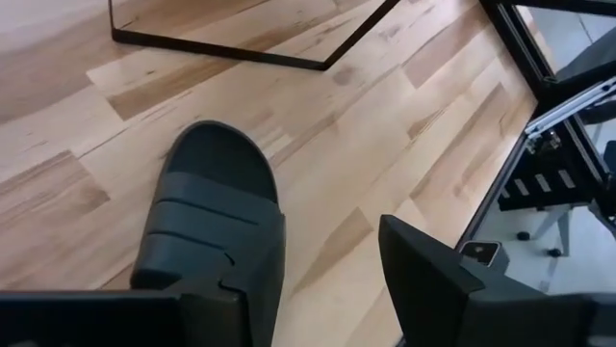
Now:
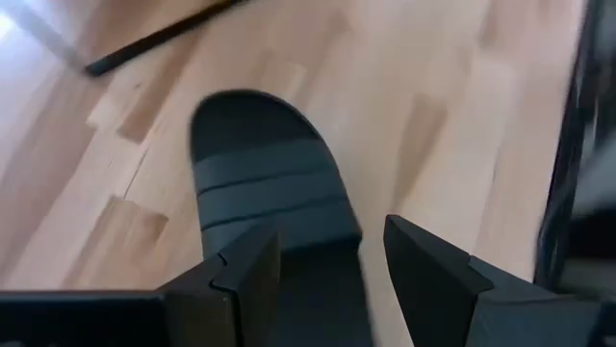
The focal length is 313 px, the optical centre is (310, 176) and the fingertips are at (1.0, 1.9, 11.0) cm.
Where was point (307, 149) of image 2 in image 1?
[264, 208]
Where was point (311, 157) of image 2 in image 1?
[264, 215]
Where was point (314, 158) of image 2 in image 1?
[266, 217]
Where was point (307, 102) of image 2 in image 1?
[278, 167]
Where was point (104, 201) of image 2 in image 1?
[56, 151]
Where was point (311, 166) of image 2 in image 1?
[261, 222]
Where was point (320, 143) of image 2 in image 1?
[276, 207]
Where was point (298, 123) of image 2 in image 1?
[267, 182]
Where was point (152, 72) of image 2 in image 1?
[169, 70]
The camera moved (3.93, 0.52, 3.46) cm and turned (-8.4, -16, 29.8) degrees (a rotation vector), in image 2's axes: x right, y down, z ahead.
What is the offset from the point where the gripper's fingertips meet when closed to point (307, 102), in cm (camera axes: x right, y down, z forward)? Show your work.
Same point in image 1: (278, 167)
Lens distortion: small
Without the rotation = (278, 167) rotated by (8.4, 16, -29.8) degrees = (350, 117)
Parallax in x = 350 − 307 = 43 px
Pixels from centre = 350 − 310 = 40 px
Depth = (focal length × move right − pixels from centre × move ahead) ÷ parallax = (313 × 3.93 − 40 × 3.46) ÷ 43 = (1230.09 − 138.4) ÷ 43 = 1091.69 ÷ 43 = 25.4 cm
Right of the camera = (x − centre x) × depth ÷ focal length = (307 − 310) × 25.4 ÷ 313 = -0.2 cm
Down from the camera = (y − centre y) × depth ÷ focal length = (102 − 176) × 25.4 ÷ 313 = -6.0 cm
Offset = (right, down, depth) − fingertips = (-0.2, -6.0, 25.4) − (1.0, 1.9, 11.0) = (-1.2, -7.9, 14.4) cm
Would the fingertips close on that exact spot? no
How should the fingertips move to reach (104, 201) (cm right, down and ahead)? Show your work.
Same point in image 1: (56, 151)
Lens distortion: small
Without the rotation = (56, 151) rotated by (8.4, 16, -29.8) degrees = (181, 203)
Parallax in x = 181 − 104 = 77 px
Pixels from centre = 181 − 310 = -129 px
Depth = (focal length × move right − pixels from centre × move ahead) ÷ parallax = (313 × 3.93 − (-129) × 3.46) ÷ 77 = (1230.09 − (-446.34)) ÷ 77 = 1676.43 ÷ 77 = 21.8 cm
Right of the camera ≈ -14.5 cm
Down from the camera ≈ 1.8 cm
Offset = (right, down, depth) − fingertips = (-14.5, 1.8, 21.8) − (1.0, 1.9, 11.0) = (-15.5, -0.1, 10.8) cm
Would the fingertips close on that exact spot? no
